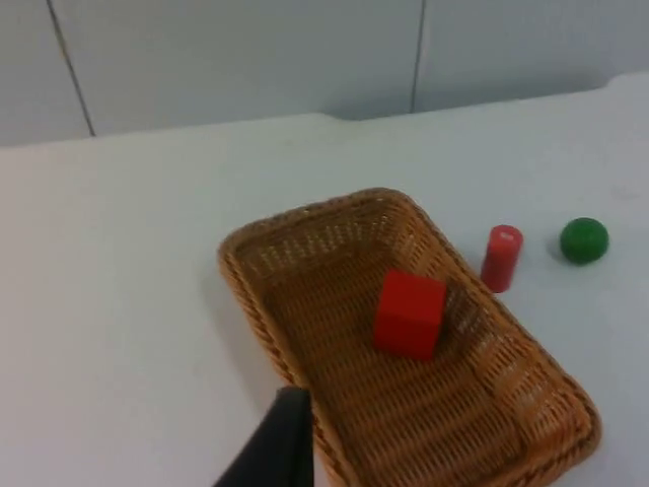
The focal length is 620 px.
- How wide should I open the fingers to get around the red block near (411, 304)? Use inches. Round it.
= 2
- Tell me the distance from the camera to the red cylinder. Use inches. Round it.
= 22
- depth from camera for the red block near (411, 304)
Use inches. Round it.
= 19
